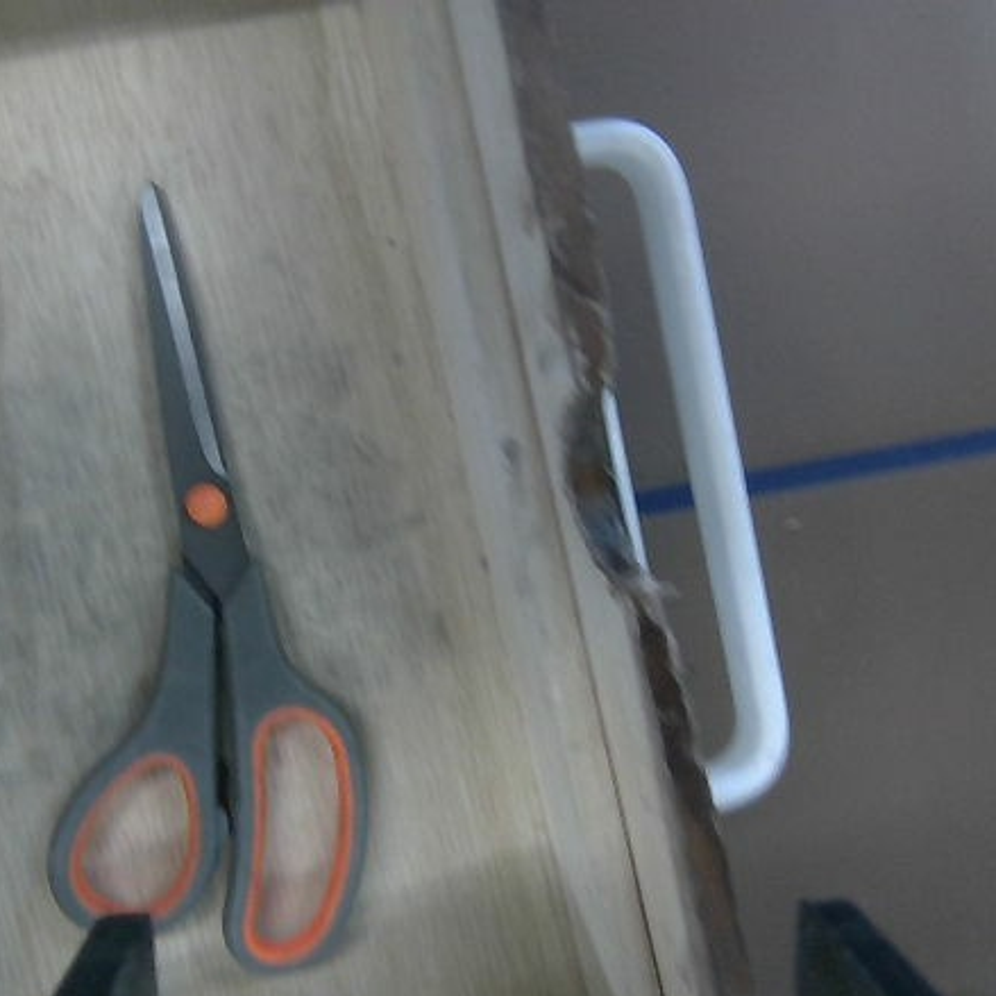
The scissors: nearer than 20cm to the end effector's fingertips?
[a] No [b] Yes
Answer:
[b]
